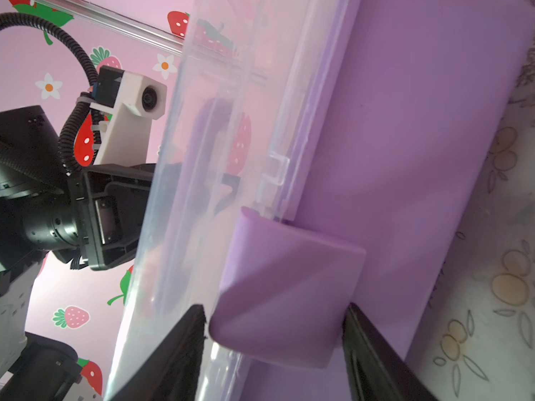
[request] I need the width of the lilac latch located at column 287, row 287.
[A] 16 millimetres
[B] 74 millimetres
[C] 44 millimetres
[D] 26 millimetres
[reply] [C] 44 millimetres
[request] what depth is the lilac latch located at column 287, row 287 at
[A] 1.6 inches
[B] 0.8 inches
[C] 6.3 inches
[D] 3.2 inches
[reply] [D] 3.2 inches
